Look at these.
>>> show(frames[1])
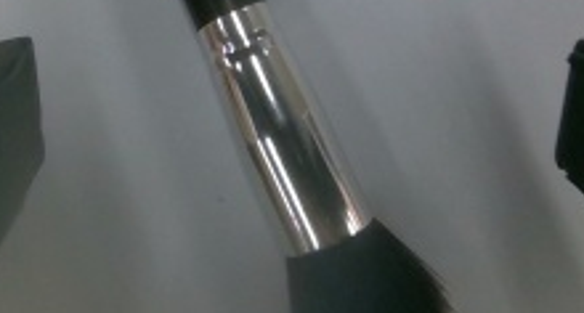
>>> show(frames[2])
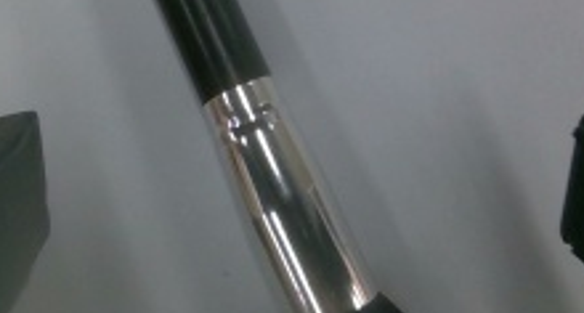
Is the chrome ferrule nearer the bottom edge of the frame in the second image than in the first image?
yes

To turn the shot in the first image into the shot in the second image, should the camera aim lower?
no

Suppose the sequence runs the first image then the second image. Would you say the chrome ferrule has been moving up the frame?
no

